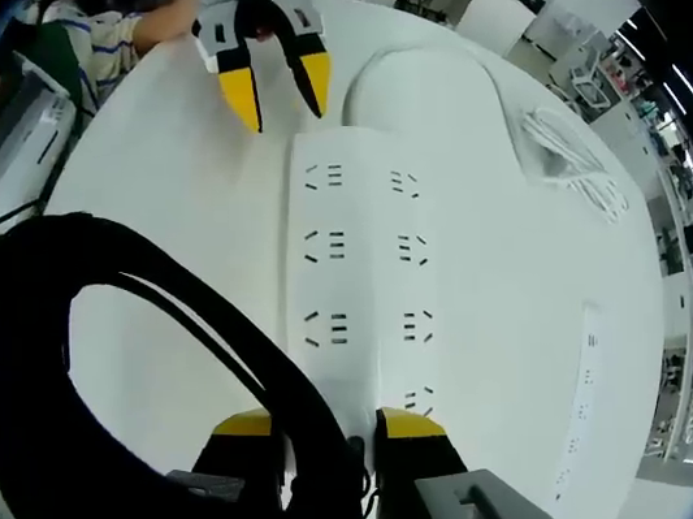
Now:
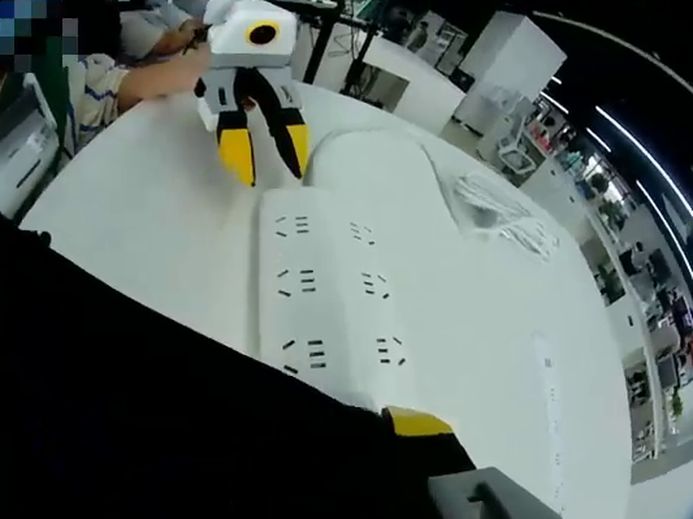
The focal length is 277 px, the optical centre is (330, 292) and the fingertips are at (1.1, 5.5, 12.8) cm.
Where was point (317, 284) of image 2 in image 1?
[346, 249]
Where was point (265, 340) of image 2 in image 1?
[289, 309]
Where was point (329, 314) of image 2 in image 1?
[356, 285]
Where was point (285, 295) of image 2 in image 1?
[311, 261]
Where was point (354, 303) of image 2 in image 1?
[384, 273]
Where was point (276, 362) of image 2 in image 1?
[297, 334]
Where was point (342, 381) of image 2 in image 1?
[361, 361]
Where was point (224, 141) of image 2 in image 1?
[223, 85]
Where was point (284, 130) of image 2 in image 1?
[298, 62]
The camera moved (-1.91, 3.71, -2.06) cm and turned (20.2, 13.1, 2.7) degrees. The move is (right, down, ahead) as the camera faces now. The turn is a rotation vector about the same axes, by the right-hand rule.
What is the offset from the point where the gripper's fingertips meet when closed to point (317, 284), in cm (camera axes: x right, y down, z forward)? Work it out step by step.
Same point in image 1: (346, 249)
Lens distortion: small
Without the rotation = (346, 249) rotated by (-20.2, -13.1, -2.7) degrees = (282, 349)
Shift in y = 349 − 284 = 65 px
Pixels from centre = 349 − 292 = 57 px
Depth = (focal length × move down − pixels from centre × move ahead) ÷ shift = (277 × 3.71 − 57 × (-2.06)) ÷ 65 = (1027.67 − (-117.42)) ÷ 65 = 1145.09 ÷ 65 = 17.6 cm
Right of the camera = (x − centre x) × depth ÷ focal length = (317 − 330) × 17.6 ÷ 277 = -0.8 cm
Down from the camera = (y − centre y) × depth ÷ focal length = (284 − 292) × 17.6 ÷ 277 = -0.5 cm
Offset = (right, down, depth) − fingertips = (-0.8, -0.5, 17.6) − (1.1, 5.5, 12.8) = (-1.9, -6.0, 4.8) cm
Between the fingers? no
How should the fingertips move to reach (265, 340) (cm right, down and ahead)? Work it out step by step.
Same point in image 1: (289, 309)
Lens distortion: small
Without the rotation = (289, 309) rotated by (-20.2, -13.1, -2.7) degrees = (216, 423)
Shift in y = 423 − 340 = 83 px
Pixels from centre = 423 − 292 = 131 px
Depth = (focal length × move down − pixels from centre × move ahead) ÷ shift = (277 × 3.71 − 131 × (-2.06)) ÷ 83 = (1027.67 − (-269.86)) ÷ 83 = 1297.53 ÷ 83 = 15.6 cm
Right of the camera = (x − centre x) × depth ÷ focal length = (265 − 330) × 15.6 ÷ 277 = -3.7 cm
Down from the camera = (y − centre y) × depth ÷ focal length = (340 − 292) × 15.6 ÷ 277 = 2.7 cm
Offset = (right, down, depth) − fingertips = (-3.7, 2.7, 15.6) − (1.1, 5.5, 12.8) = (-4.8, -2.8, 2.8) cm
Between the fingers? no
